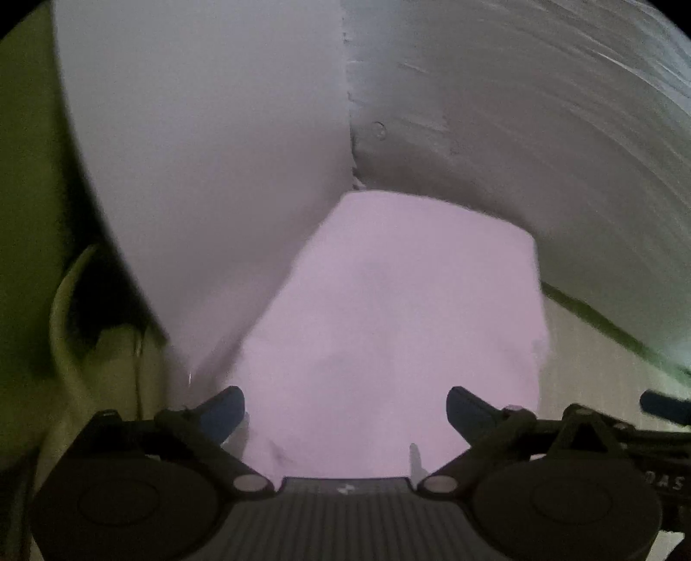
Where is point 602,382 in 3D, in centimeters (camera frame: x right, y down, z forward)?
(31.8, 9.4, 30.0)

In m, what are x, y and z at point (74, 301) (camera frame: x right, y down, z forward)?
(-0.212, -0.004, 0.181)

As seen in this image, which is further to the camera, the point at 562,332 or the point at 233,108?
the point at 562,332

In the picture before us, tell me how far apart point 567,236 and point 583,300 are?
8.9cm

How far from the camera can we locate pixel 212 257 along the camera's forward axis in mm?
297

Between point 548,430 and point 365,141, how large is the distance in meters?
0.34

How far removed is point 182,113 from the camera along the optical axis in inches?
7.59

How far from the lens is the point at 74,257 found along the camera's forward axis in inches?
7.05

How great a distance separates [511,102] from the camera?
20.5cm

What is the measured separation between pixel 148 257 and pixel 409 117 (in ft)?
0.90

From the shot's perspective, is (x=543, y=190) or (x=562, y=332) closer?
(x=543, y=190)

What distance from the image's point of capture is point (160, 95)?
6.55 inches

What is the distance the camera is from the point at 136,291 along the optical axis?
22.8 cm

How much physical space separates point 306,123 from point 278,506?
364 millimetres

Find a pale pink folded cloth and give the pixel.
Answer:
(389,311)

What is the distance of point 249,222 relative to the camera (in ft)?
1.07

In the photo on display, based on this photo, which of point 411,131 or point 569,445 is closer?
point 569,445

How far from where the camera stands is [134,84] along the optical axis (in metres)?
0.14
